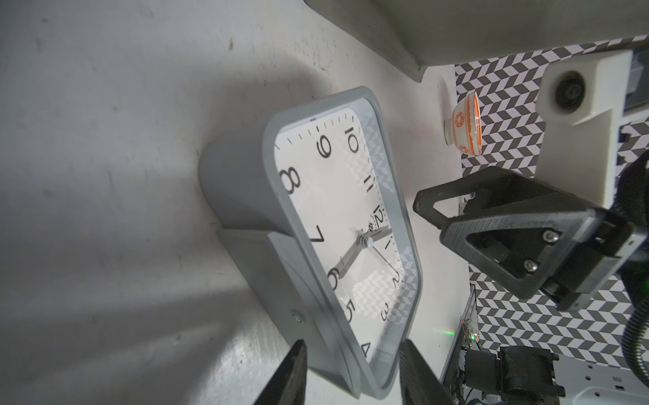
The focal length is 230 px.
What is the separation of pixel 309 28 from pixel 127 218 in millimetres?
144

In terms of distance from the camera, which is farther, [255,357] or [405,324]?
[405,324]

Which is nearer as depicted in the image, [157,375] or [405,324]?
[157,375]

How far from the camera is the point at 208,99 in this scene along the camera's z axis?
0.092 metres

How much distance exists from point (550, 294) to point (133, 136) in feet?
0.759

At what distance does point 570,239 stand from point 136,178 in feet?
0.697

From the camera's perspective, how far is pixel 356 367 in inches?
4.18

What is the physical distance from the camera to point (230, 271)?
0.337 ft

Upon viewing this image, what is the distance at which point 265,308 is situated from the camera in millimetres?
116

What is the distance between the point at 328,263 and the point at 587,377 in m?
0.435

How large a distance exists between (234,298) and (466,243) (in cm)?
14.3

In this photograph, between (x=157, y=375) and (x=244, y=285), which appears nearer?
(x=157, y=375)

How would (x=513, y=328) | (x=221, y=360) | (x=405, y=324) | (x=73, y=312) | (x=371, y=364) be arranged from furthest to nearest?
(x=513, y=328) > (x=405, y=324) > (x=371, y=364) > (x=221, y=360) > (x=73, y=312)

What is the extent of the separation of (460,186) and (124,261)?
0.213m

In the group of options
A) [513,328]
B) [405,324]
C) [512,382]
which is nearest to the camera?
[405,324]

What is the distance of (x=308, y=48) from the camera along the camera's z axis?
5.77 inches

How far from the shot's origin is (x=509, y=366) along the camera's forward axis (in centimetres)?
34.3

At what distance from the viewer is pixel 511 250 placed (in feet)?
0.502

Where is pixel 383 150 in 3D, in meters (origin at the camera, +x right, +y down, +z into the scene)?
(0.036, -0.037, 0.156)

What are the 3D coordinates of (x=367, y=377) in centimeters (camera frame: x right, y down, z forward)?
(1.7, 7.6, 10.9)

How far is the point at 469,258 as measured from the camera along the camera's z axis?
0.512 feet

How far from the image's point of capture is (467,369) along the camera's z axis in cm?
38.1

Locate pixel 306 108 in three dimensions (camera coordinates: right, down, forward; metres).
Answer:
(-0.010, -0.038, 0.093)
